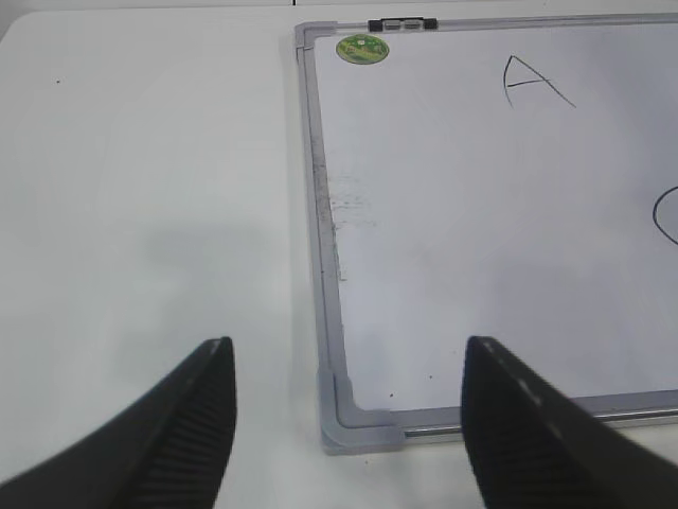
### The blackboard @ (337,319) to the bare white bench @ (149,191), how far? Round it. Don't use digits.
Nineteen centimetres.

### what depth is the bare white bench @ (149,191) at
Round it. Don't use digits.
Forty-two centimetres.

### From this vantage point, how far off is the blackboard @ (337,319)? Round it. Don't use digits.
Thirty-five centimetres.

